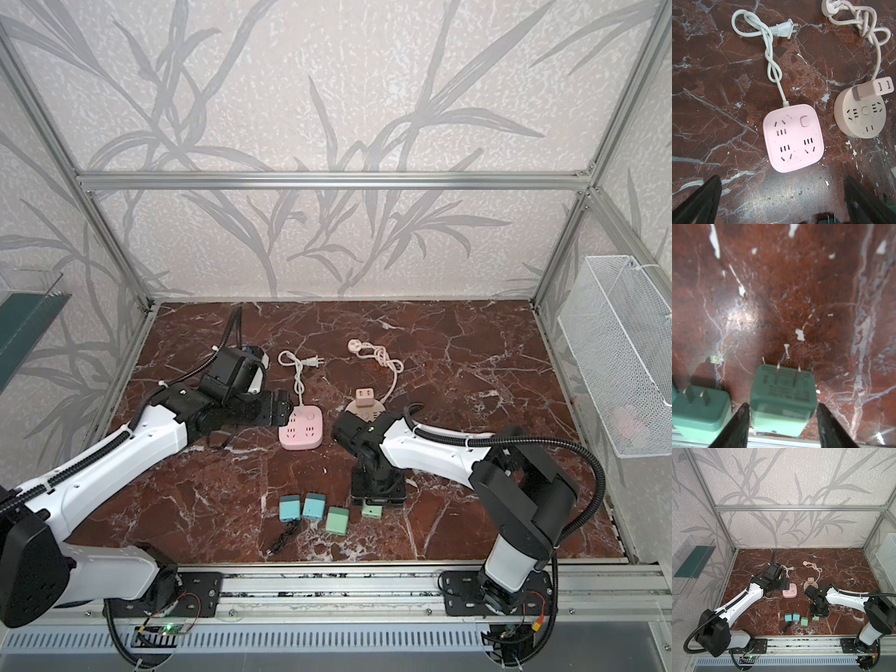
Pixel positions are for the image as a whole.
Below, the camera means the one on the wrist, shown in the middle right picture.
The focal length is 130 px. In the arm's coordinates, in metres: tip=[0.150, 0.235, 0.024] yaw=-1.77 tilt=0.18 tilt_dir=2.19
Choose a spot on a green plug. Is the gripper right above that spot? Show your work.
Green plug: pixel (782, 394)
Where the gripper would land: (780, 409)
Gap right in the image ≈ 0.002 m
Gap up in the image ≈ 0.027 m
Image right, in the arm's axes = (cos(yaw), sin(yaw)) = (cos(-1.77), sin(-1.77)) = (-0.198, -0.980)
Image up, in the arm's axes = (-sin(yaw), cos(yaw)) = (0.980, -0.198)
Move = gap right * image right + gap up * image up = 0.002 * (-0.198, -0.980) + 0.027 * (0.980, -0.198) = (0.026, -0.007) m
New position = tip + move = (0.150, 0.235) + (0.026, -0.007) = (0.176, 0.228) m
Distance to move = sqrt(0.026^2 + (-0.007)^2) = 0.027 m
Lined up (within 0.02 m)? 0.027 >= 0.02, so no
